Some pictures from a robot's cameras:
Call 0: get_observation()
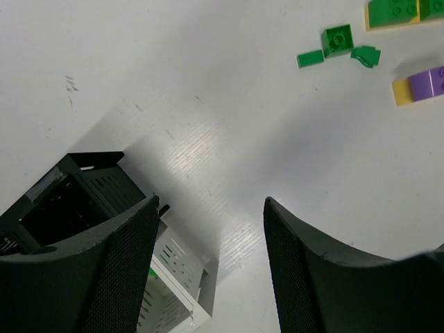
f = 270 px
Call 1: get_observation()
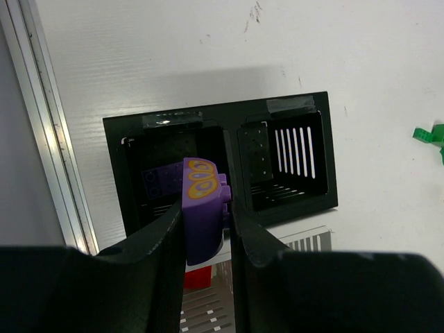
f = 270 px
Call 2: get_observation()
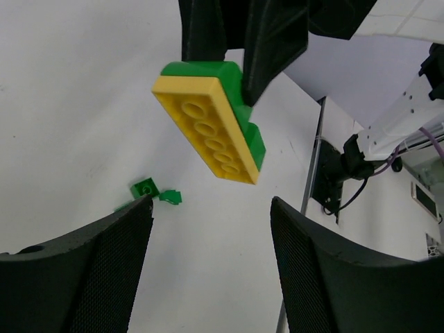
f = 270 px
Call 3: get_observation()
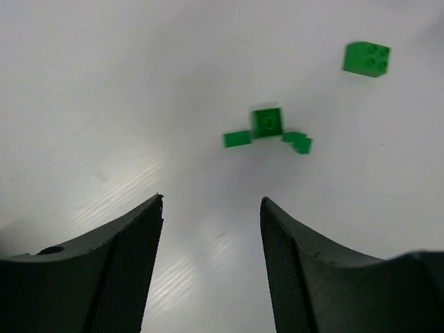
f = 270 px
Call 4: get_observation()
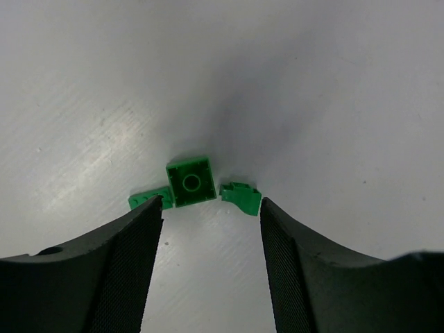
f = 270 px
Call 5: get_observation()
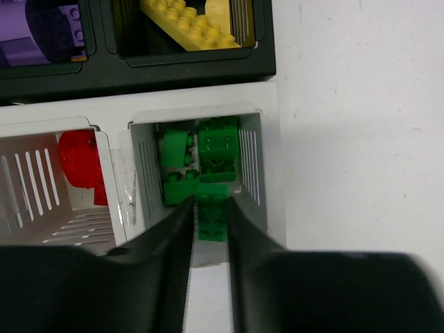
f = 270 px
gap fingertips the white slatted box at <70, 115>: 9cm.
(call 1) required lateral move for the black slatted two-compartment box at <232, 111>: Right.
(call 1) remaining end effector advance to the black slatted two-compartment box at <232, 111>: 9cm.
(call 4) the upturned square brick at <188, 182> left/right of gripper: Left.
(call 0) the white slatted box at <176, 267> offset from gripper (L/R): Left: 4cm.
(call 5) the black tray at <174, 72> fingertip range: 7cm.
